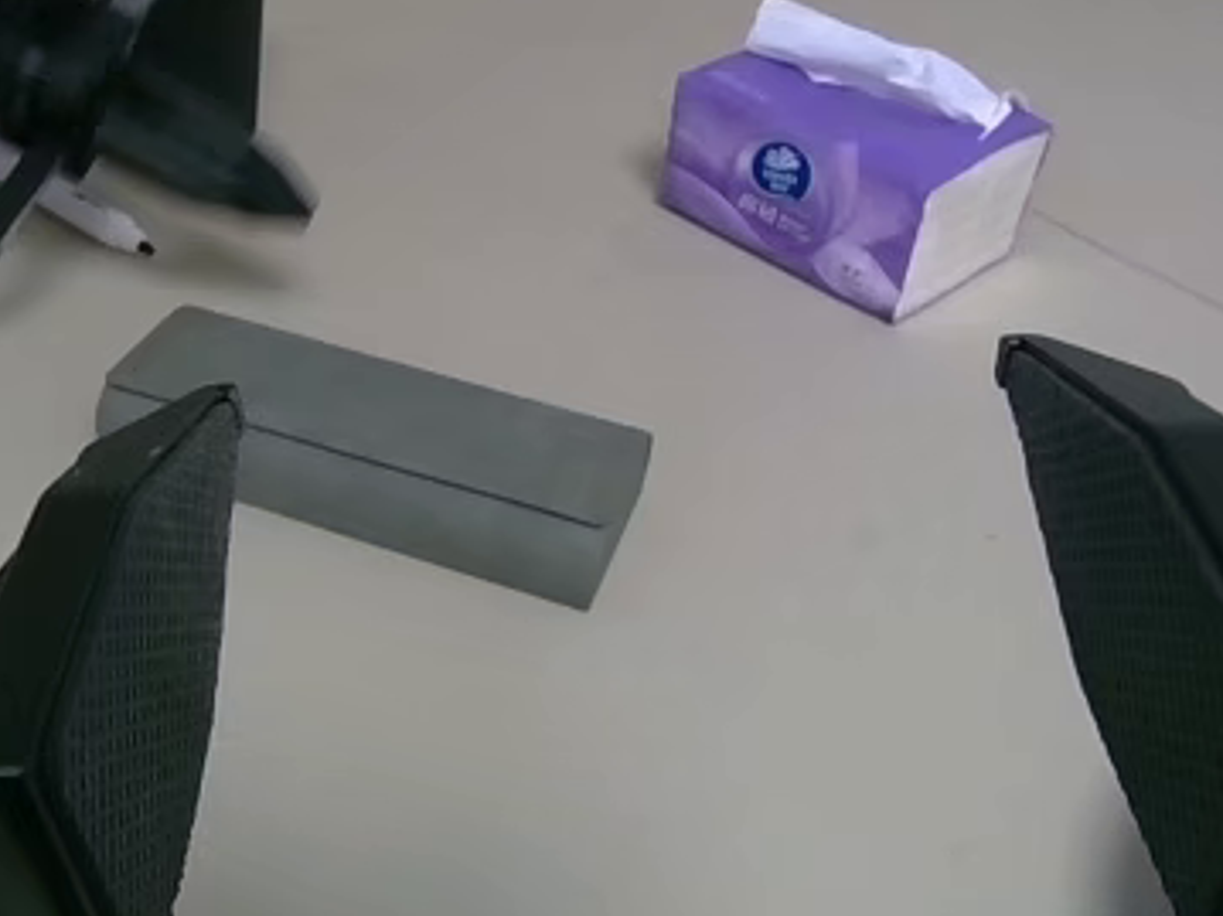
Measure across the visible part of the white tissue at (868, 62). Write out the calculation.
Real size ≈ 10.5 cm
Endpoints: (753, 22), (1007, 112)
Size in pixels = √((1007 − 753)² + (112 − 22)²) = 269 px
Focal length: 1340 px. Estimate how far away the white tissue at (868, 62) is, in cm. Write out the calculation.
Distance = focal length × real size / size in pixels = 1340 × 10.5 / 269 = 52.3 cm
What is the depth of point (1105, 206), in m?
0.616
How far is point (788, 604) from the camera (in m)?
0.379
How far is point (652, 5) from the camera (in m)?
0.785
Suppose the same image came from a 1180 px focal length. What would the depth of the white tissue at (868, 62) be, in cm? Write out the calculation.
Distance = focal length × real size / size in pixels = 1180 × 10.5 / 269 = 46.1 cm
